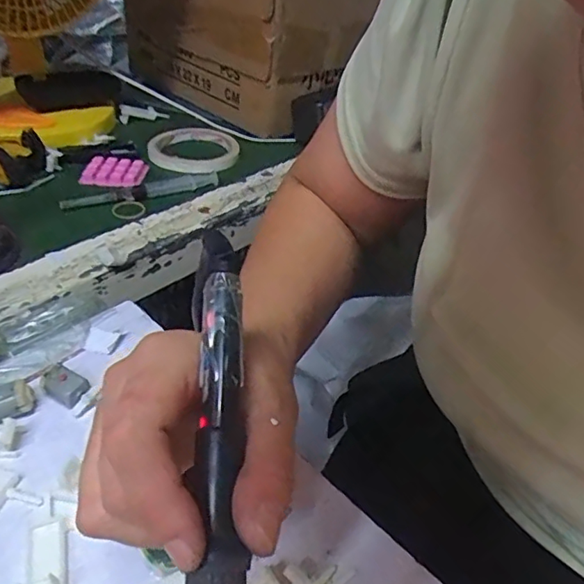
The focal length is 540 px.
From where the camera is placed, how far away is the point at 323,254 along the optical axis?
1.168 feet

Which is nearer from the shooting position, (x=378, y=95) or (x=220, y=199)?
(x=378, y=95)

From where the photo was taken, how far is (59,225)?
0.49m

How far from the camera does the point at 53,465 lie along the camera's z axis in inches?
11.82

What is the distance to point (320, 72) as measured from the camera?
2.117 ft

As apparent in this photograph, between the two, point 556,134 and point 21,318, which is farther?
point 21,318

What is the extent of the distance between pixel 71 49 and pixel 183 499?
0.74 m

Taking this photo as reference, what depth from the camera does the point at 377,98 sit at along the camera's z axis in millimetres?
300

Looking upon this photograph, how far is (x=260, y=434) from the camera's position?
196 millimetres

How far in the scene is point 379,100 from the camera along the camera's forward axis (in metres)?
0.30

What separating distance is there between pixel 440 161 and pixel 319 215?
11.8cm

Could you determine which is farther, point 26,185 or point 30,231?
point 26,185

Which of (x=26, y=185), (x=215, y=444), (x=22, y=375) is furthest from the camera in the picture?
(x=26, y=185)

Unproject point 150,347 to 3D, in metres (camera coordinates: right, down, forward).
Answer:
(-0.052, 0.021, 0.199)

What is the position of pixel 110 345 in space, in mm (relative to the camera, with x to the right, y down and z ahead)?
(-125, 37, 375)

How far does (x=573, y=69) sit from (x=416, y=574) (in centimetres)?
24.5

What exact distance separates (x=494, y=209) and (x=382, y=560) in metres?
0.19

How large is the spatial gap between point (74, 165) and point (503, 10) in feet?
1.49

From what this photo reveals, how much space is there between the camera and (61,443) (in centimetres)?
31.1

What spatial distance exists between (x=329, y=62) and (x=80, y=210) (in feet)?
1.13

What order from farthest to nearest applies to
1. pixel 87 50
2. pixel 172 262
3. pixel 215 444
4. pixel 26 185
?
pixel 87 50, pixel 26 185, pixel 172 262, pixel 215 444

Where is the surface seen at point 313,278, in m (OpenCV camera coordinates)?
(0.014, -0.008, 0.337)

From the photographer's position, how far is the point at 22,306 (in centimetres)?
38.3
